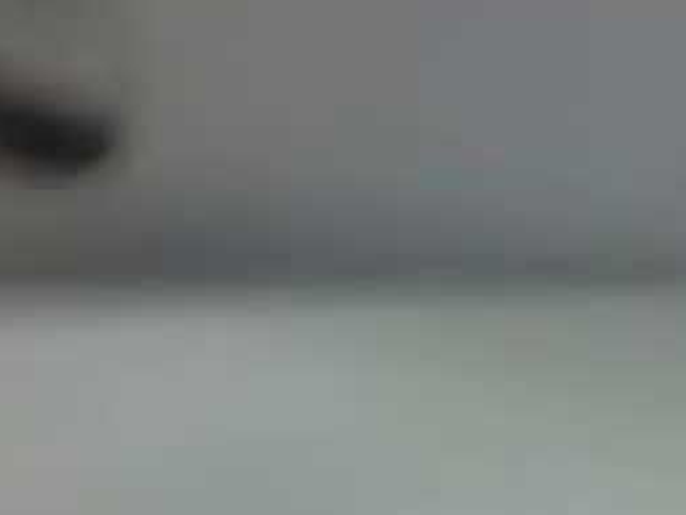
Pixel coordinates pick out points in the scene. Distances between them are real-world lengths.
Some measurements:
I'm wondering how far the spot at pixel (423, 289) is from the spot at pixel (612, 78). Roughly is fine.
Straight line: 13 centimeters.
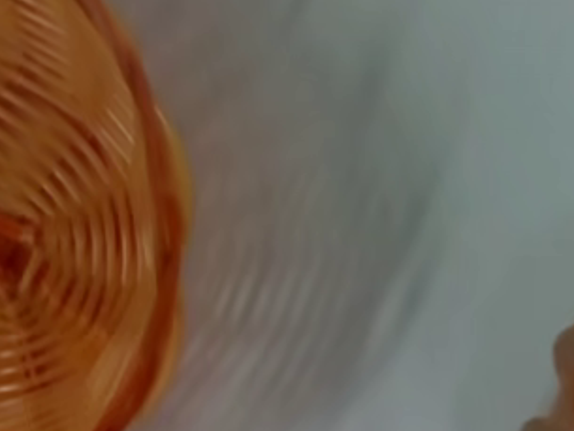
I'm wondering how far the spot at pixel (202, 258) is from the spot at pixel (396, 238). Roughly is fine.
Straight line: 5 centimeters.
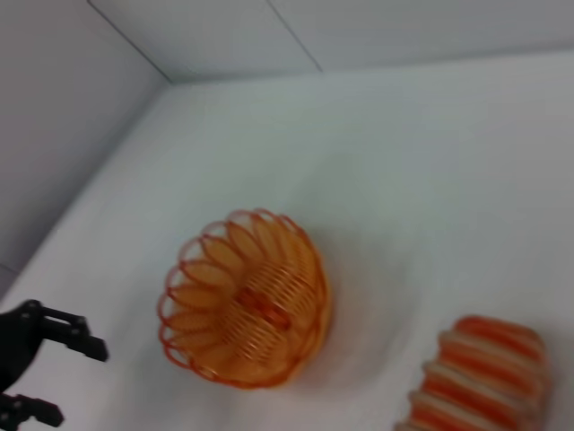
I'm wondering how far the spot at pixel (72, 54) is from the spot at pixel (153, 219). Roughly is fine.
Straight line: 33 centimeters.
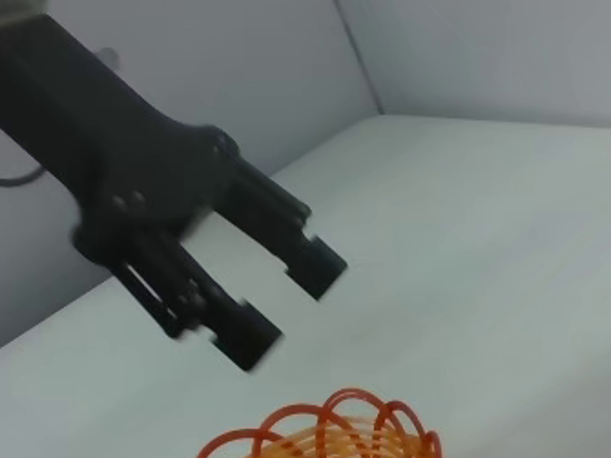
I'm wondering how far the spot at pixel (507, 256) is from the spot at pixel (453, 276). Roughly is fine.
Straight line: 3 centimeters.
